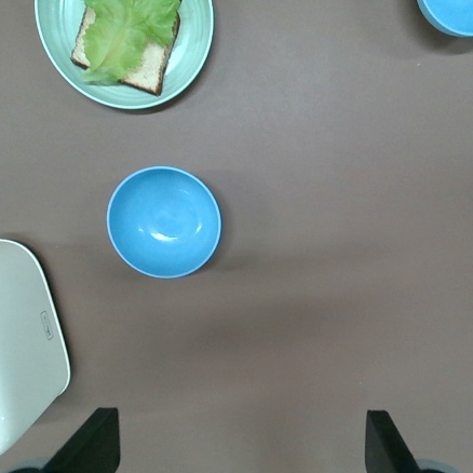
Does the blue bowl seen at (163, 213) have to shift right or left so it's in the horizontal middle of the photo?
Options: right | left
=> right
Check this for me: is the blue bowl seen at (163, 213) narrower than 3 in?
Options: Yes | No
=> No
